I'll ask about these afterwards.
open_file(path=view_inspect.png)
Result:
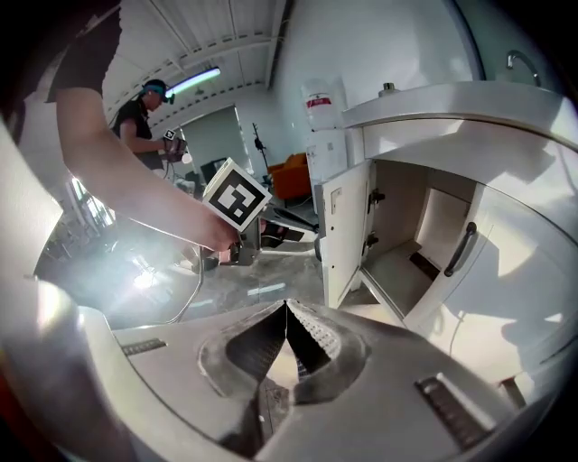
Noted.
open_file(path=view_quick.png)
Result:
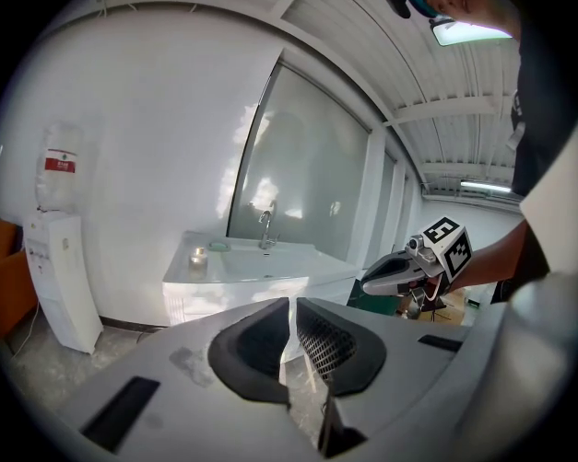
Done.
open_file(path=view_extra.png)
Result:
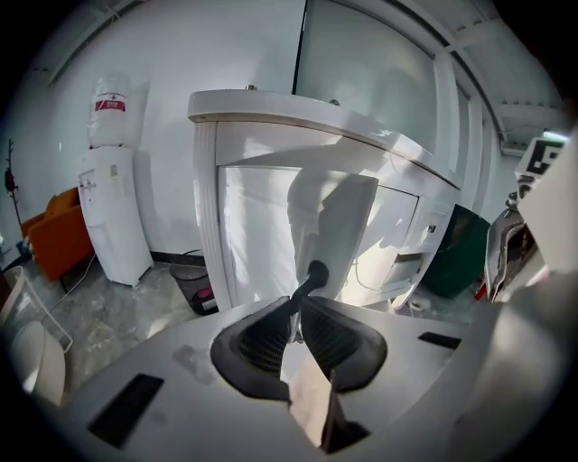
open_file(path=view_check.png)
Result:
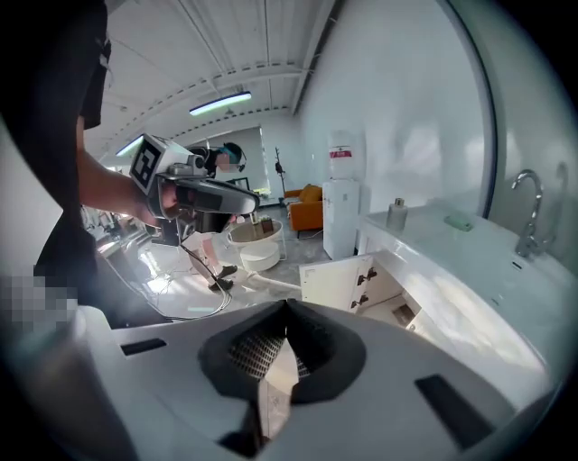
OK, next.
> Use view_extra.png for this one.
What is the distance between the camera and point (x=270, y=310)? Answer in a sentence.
The z-distance from the camera to point (x=270, y=310) is 8.1 cm.
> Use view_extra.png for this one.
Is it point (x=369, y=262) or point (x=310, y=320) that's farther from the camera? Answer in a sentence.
Of point (x=369, y=262) and point (x=310, y=320), the one with the larger depth is point (x=369, y=262).
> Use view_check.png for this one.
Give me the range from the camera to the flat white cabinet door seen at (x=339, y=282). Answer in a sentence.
The range from the camera to the flat white cabinet door seen at (x=339, y=282) is 53.4 cm.
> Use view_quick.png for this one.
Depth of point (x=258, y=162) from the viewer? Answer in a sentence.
The camera sees point (x=258, y=162) at a depth of 101.4 cm.
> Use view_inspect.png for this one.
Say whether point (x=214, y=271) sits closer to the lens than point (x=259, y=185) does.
no
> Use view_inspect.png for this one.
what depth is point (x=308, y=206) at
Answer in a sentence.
The depth at point (x=308, y=206) is 179.9 cm.
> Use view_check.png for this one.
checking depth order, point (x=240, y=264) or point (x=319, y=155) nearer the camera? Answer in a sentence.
Of the two, point (x=240, y=264) and point (x=319, y=155), the one nearest the camera is point (x=240, y=264).
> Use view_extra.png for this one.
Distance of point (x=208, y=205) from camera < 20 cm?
no
